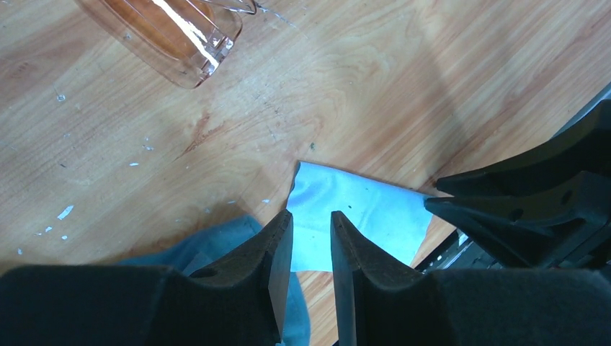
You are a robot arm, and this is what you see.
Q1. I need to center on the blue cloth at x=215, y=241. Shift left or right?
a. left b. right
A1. a

